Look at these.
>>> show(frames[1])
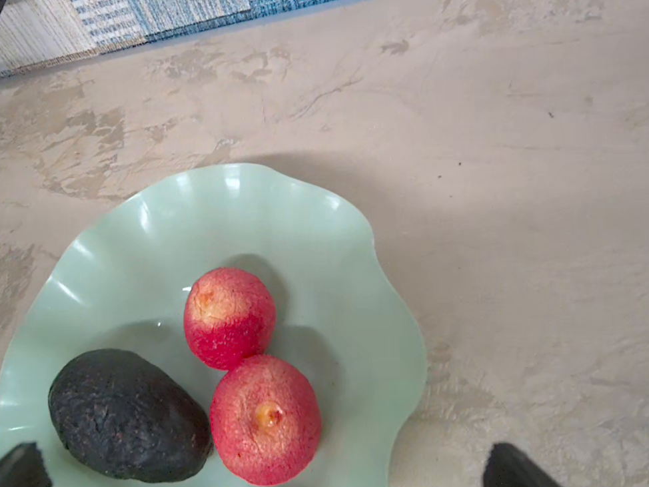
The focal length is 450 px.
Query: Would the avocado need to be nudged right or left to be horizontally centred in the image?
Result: Right.
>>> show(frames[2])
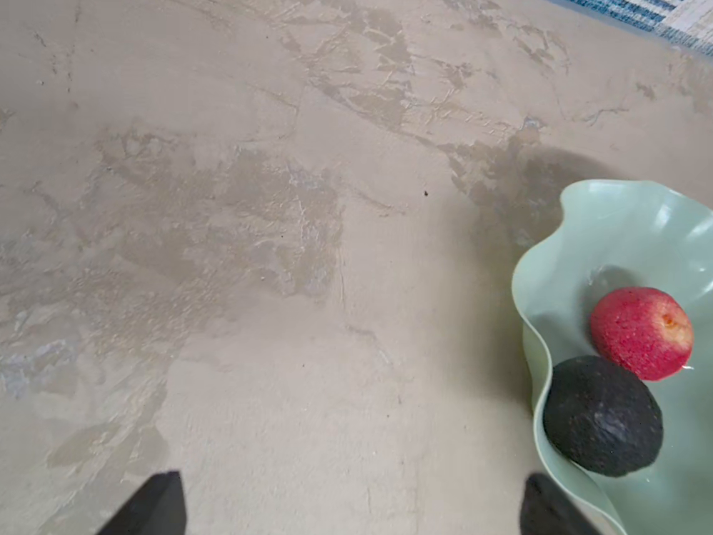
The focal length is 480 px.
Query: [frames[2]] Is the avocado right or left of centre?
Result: Right.
